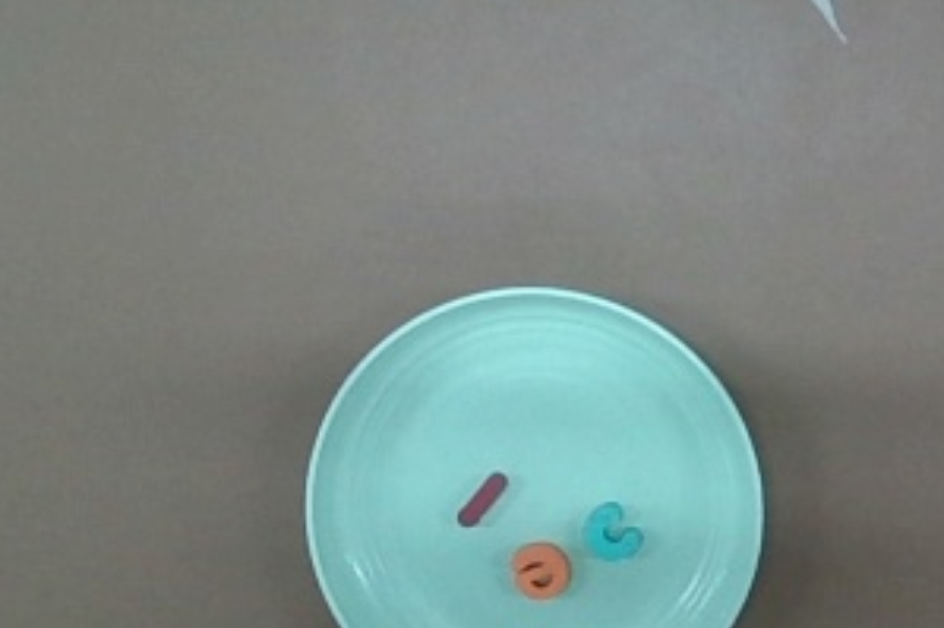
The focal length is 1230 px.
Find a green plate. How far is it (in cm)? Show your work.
Position in the image: (560, 389)
Endpoints: (307, 509), (762, 509)
Apparent size = 762 - 307 = 455 px
Physical size ~ 19.8 cm
Depth = focal length * physical size / apparent size = 1230 * 19.8 / 455 = 53.5 cm
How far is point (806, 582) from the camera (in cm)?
55.8
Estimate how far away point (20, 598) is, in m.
0.561
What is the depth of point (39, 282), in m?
0.546
